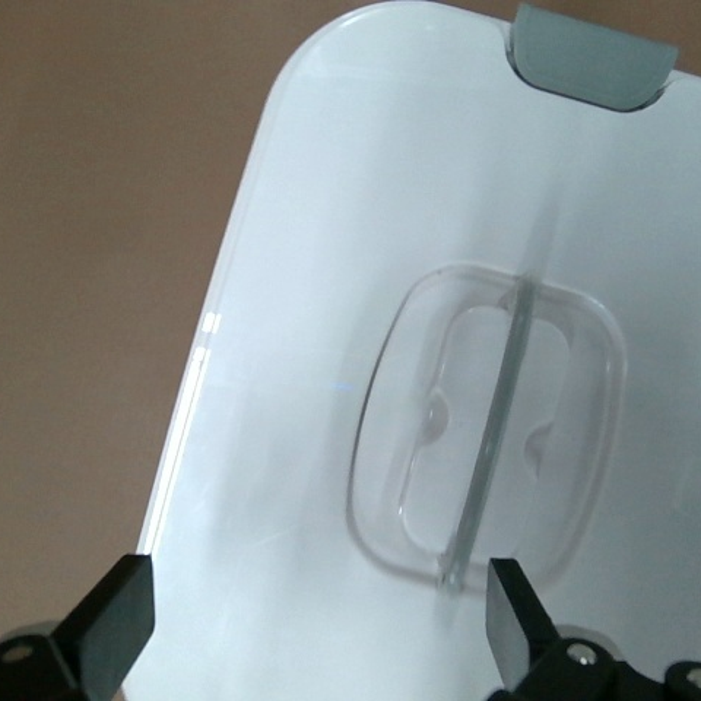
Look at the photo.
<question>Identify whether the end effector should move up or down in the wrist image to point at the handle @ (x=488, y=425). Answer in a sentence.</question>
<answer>To aim directly at the handle @ (x=488, y=425), the end effector must shift, in its own camera frame, up.</answer>
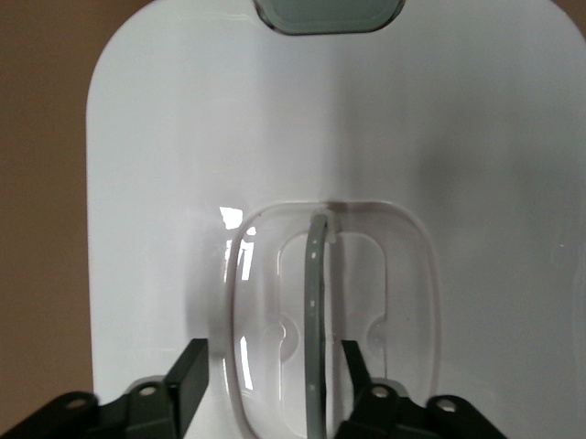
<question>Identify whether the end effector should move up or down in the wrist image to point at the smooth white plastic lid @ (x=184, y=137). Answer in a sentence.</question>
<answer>To aim directly at the smooth white plastic lid @ (x=184, y=137), the end effector must shift, in its own camera frame, up.</answer>
